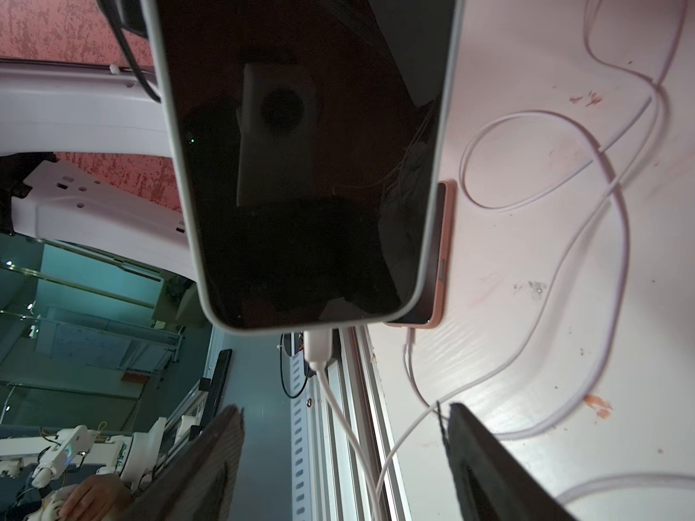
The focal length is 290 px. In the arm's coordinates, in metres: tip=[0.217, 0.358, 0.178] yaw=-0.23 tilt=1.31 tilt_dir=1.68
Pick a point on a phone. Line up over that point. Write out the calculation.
Phone: at (424, 317)
Where the gripper would land: (552, 465)
Error right in the picture ~ -0.060 m
Error up in the picture ~ 0.111 m
Picture right, in the arm's axes = (cos(yaw), sin(yaw)) = (cos(-0.23), sin(-0.23)) = (0.974, -0.228)
Picture up, in the arm's axes = (-sin(yaw), cos(yaw)) = (0.228, 0.974)
Move = error right * picture right + error up * picture up = -0.060 * (0.974, -0.228) + 0.111 * (0.228, 0.974) = (-0.033, 0.122) m
Goal = tip + move = (0.217, 0.358) + (-0.033, 0.122) = (0.184, 0.480) m
Distance to move = sqrt((-0.033)**2 + 0.122**2) = 0.126 m
Lined up before moving (within 0.02 m)? 0.126 >= 0.02, so no
